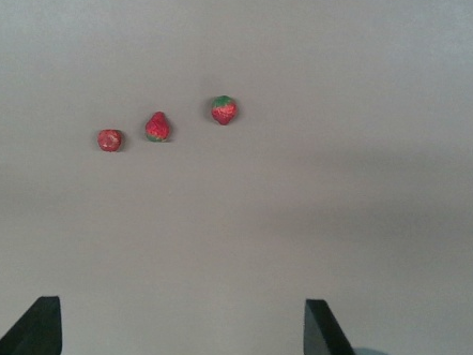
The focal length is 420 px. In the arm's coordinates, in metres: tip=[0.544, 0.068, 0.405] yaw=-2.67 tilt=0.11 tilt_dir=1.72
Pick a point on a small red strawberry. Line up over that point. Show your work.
Small red strawberry: at (158, 129)
Spot straight below the gripper: (213, 134)
Offset right in the image ≈ -0.070 m
Offset up in the image ≈ 0.012 m
Image right, in the arm's axes = (cos(yaw), sin(yaw)) = (cos(-2.67), sin(-2.67)) = (-0.891, -0.454)
Image up, in the arm's axes = (-sin(yaw), cos(yaw)) = (0.454, -0.891)
Move = offset right × image right + offset up × image up = -0.070 × (-0.891, -0.454) + 0.012 × (0.454, -0.891) = (0.068, 0.021) m
Target = tip + move = (0.544, 0.068) + (0.068, 0.021) = (0.612, 0.089) m
Distance to move = √(0.068² + 0.021²) = 0.071 m
Lined up already (within 0.02 m)? 0.071 ≥ 0.02, so no
